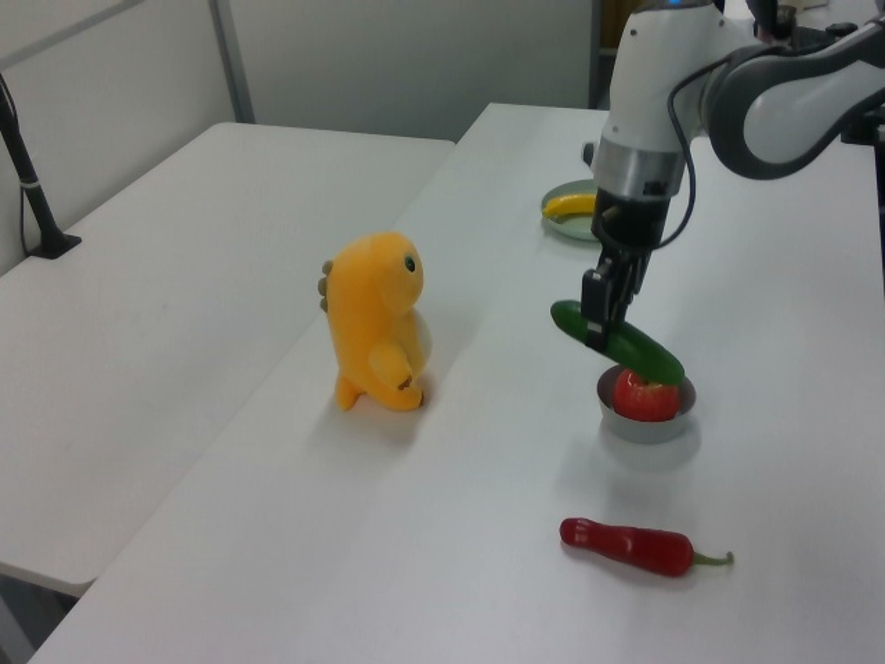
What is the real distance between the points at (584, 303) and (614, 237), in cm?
7.6
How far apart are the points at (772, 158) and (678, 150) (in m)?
0.121
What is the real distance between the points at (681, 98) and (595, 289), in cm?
20.2
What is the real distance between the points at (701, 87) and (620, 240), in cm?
16.4
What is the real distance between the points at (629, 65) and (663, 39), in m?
0.038
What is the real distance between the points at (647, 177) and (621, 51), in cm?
12.1
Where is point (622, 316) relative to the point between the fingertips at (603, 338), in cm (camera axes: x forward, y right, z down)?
0.2, 2.2, -2.5
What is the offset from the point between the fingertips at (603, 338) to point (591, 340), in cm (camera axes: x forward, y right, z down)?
-3.1, -2.0, 0.3
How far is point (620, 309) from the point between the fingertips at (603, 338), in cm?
3.8
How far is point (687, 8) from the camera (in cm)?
75.8
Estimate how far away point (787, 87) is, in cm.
69.6
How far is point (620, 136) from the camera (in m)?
0.815
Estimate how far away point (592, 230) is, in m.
0.885
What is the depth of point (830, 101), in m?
0.699
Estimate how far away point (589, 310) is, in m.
0.892
